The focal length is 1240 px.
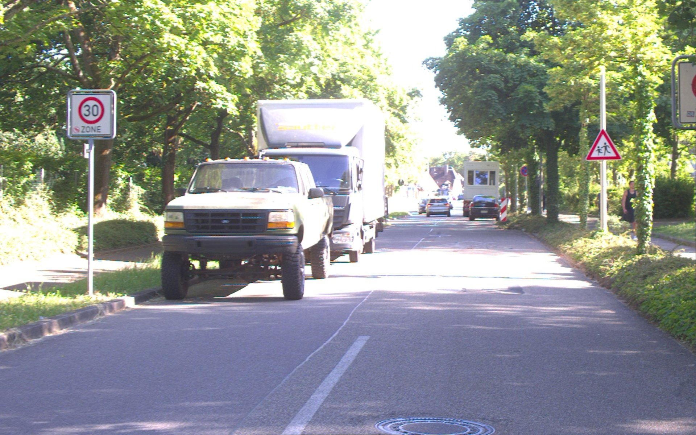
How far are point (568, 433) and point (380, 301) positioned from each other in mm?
9512

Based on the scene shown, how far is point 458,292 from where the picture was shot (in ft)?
62.7

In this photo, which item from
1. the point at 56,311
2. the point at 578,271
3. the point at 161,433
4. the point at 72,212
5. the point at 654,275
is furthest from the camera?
the point at 72,212

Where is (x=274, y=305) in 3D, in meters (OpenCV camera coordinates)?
(-0.98, 1.26, 17.02)

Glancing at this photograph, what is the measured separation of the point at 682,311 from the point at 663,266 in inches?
184

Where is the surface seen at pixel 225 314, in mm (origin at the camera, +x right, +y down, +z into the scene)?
(-1536, 1282, 15845)

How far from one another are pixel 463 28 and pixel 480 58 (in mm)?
4880

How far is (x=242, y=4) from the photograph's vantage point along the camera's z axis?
2717 centimetres

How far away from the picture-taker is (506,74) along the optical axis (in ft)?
144

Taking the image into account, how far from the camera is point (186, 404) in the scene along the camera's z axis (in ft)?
29.8

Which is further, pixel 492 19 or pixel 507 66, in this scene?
pixel 492 19

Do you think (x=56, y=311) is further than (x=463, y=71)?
No

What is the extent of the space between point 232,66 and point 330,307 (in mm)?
16524

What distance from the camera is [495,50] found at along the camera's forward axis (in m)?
44.5

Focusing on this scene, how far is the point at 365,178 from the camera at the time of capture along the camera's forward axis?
2802cm

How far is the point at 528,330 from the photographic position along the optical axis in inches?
562

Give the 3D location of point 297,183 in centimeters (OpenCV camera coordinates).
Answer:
(-78, -47, 1985)

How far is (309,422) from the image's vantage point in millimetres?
8199

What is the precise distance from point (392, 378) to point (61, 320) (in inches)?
199

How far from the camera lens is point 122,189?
35462 millimetres

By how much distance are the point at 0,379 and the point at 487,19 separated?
3823 centimetres

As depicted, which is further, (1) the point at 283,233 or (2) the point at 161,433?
(1) the point at 283,233

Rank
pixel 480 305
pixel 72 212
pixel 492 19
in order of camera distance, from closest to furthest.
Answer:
pixel 480 305 < pixel 72 212 < pixel 492 19
